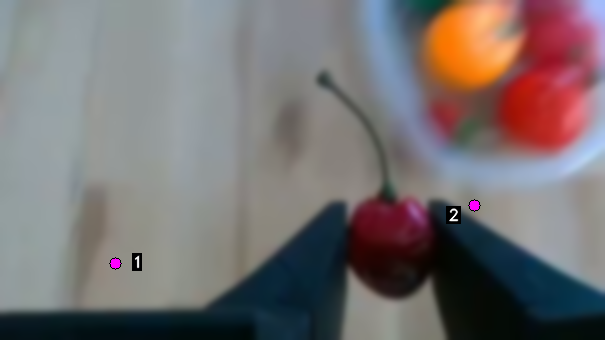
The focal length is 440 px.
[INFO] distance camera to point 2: 290 mm
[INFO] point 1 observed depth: 256 mm
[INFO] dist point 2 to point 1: 225 mm
